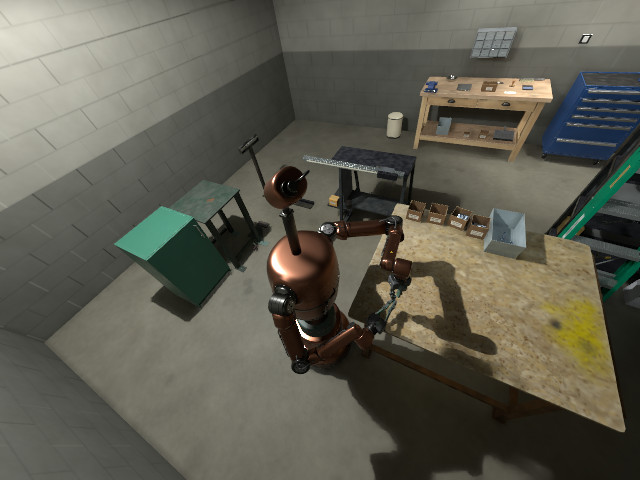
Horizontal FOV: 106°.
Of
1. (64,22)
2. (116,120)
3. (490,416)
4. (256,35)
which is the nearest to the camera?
(490,416)

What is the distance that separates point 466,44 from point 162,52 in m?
3.880

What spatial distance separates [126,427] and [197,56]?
160.42 inches

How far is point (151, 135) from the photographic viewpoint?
9.665 ft

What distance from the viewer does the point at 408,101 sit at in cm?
413.2

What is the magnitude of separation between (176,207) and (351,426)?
98.80 inches

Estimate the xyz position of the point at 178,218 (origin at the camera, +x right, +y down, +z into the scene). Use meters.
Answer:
(-1.298, -0.197, 2.229)

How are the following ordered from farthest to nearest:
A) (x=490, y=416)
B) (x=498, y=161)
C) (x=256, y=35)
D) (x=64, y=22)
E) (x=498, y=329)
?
1. (x=256, y=35)
2. (x=498, y=161)
3. (x=64, y=22)
4. (x=490, y=416)
5. (x=498, y=329)

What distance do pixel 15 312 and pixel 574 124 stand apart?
6491 millimetres

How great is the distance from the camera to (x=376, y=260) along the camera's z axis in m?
1.660

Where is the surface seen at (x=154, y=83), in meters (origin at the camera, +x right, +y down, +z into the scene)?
(-1.923, -1.819, 2.823)

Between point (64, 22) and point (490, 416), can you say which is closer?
point (490, 416)

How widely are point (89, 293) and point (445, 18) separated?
5.635 m

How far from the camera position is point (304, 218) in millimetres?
3326

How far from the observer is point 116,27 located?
2403mm

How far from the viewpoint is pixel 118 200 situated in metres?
2.829

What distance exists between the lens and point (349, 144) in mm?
4435

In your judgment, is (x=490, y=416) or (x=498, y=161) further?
(x=498, y=161)

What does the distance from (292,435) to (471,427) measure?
1.299 meters

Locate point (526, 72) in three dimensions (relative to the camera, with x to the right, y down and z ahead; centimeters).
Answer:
(275.4, -223.4, 323.9)

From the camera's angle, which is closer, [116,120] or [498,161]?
[116,120]

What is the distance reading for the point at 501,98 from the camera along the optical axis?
3.066m

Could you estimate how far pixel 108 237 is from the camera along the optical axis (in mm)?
2843
